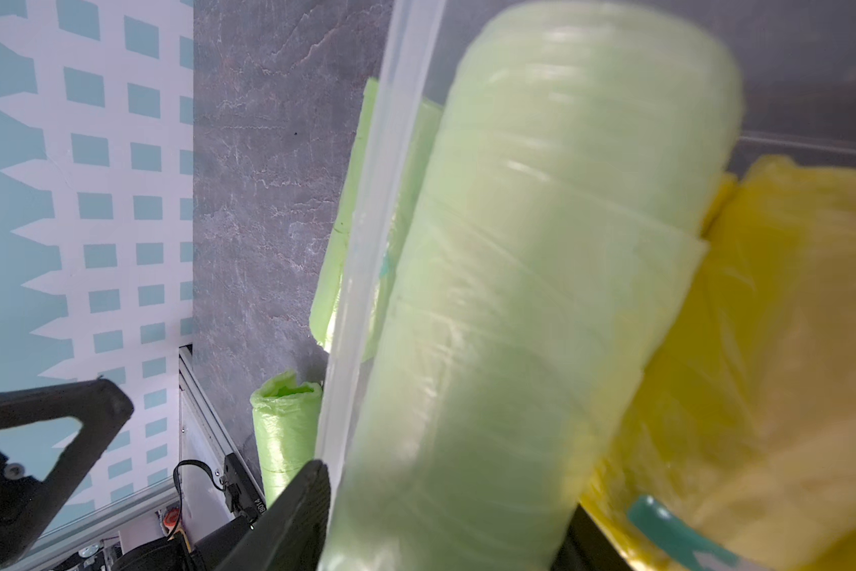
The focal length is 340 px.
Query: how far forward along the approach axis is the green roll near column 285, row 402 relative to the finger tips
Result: 12.3 centimetres.
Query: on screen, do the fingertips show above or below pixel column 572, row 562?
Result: Above.
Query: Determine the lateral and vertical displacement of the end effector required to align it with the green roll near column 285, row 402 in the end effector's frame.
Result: 10.0 centimetres to the left / 8.8 centimetres down.
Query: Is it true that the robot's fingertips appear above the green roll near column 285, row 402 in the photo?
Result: No.
